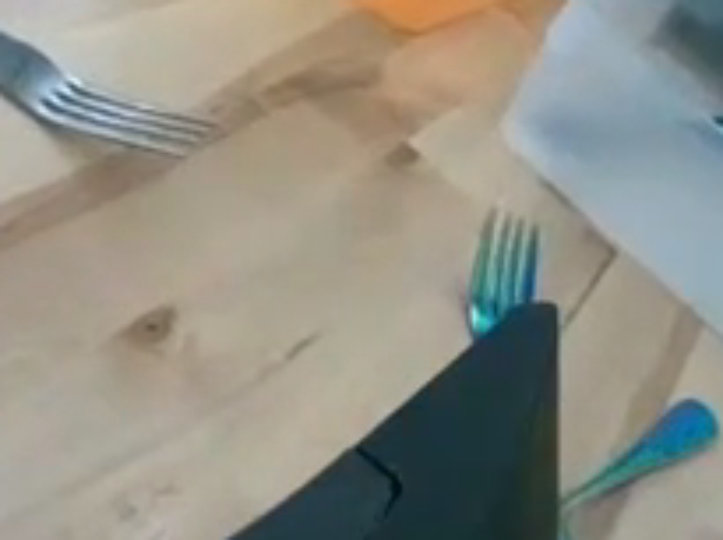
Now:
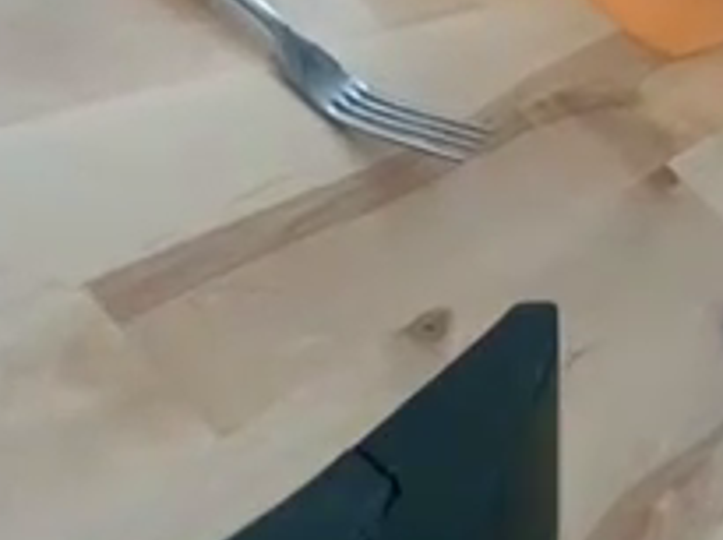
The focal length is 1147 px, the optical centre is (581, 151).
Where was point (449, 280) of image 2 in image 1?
[173, 277]
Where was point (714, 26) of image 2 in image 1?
[454, 0]
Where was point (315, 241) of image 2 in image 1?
[23, 249]
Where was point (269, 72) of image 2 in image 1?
out of view
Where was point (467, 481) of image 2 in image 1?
on the gripper
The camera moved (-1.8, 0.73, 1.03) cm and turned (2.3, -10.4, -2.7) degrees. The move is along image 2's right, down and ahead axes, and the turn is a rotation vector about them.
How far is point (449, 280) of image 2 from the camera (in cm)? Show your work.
In image 1: (173, 277)
Lens distortion: small
Without the rotation = (173, 277) rotated by (-2.3, 10.4, 2.7) degrees = (388, 303)
Disparity in x = 388 - 449 = -61 px
Pixels from centre = 388 - 581 = -193 px
Depth = (focal length × move right - pixels from centre × move ahead) / disparity = (1147 × (-1.8) - (-193) × 1.03) / (-61) = (-2064.6 - (-198.79)) / (-61) = -1865.81 / (-61) = 30.6 cm
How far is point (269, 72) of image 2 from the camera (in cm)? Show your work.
In image 1: out of view, so can't triangulate
Depth by eye ≈ 32.1 cm
